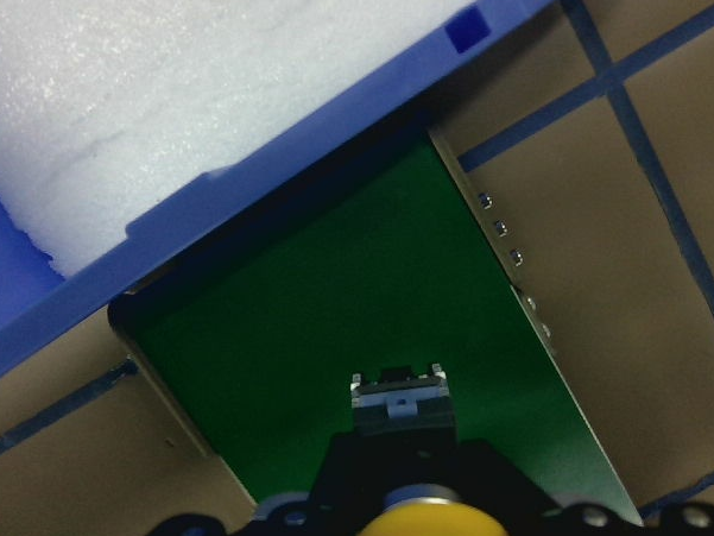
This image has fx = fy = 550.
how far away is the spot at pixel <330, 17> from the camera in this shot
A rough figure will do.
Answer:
0.24 metres
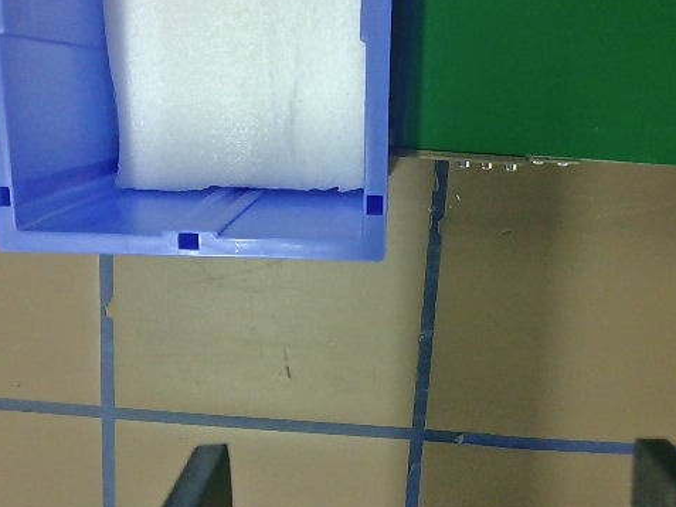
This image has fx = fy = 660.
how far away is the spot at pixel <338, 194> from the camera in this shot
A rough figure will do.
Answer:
0.42 metres
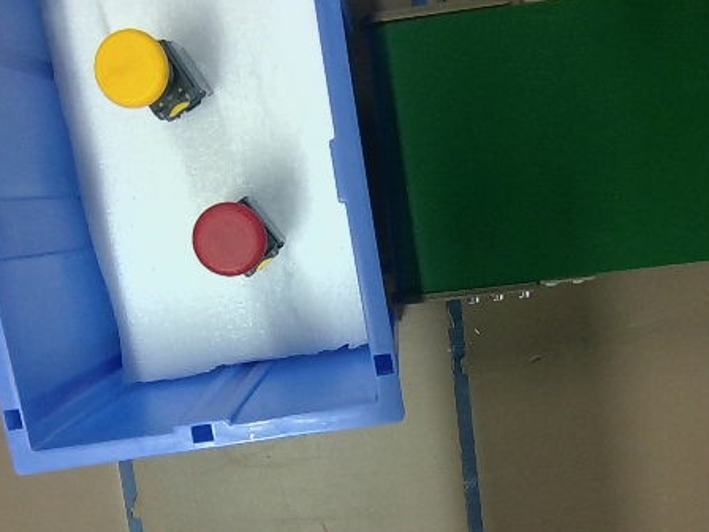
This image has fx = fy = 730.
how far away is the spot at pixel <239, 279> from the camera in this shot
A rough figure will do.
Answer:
0.44 metres
